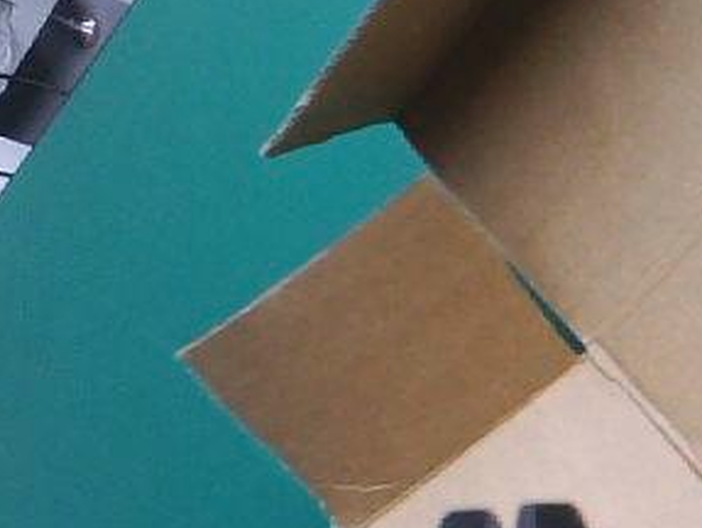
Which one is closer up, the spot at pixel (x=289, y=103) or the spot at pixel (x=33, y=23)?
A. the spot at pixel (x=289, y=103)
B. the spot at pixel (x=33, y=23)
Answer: A. the spot at pixel (x=289, y=103)
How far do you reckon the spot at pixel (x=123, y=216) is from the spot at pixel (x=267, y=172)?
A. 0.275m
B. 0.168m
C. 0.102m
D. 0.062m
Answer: C. 0.102m
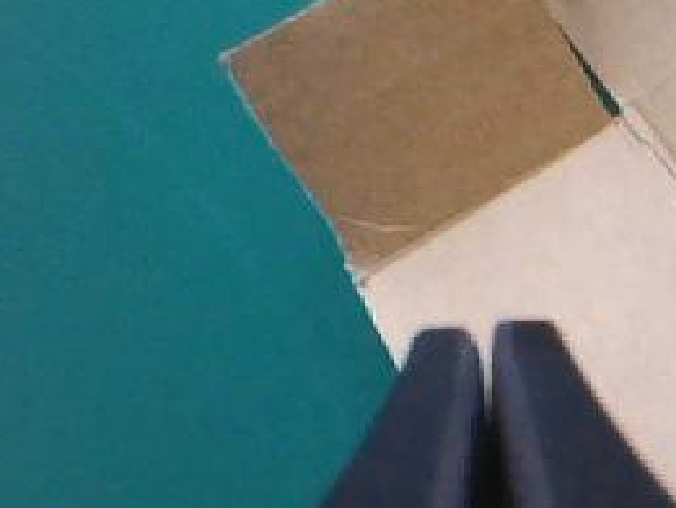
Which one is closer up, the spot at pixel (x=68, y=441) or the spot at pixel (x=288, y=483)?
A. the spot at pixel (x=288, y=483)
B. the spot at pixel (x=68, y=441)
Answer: A. the spot at pixel (x=288, y=483)
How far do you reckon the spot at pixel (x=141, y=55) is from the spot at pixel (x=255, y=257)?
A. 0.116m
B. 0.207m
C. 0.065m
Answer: A. 0.116m
